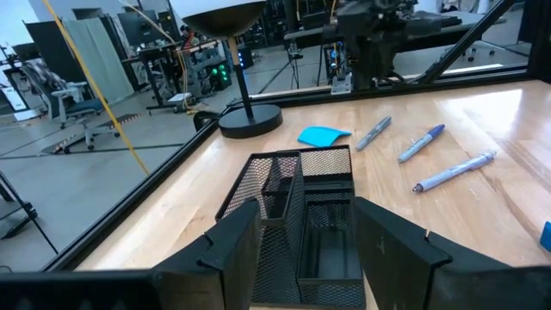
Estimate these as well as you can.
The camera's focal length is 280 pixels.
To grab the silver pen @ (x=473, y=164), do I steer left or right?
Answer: Going by the photo, right.
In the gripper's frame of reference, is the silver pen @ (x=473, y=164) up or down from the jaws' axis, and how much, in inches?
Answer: Move 3.1 inches down.
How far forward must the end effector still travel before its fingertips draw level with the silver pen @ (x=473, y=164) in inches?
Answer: Around 9.8 inches to go.
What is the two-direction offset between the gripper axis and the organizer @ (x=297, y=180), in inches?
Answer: Shift 0.3 inches right and 2.4 inches down.
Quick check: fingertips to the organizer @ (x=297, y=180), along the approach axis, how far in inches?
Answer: Around 6.2 inches forward.
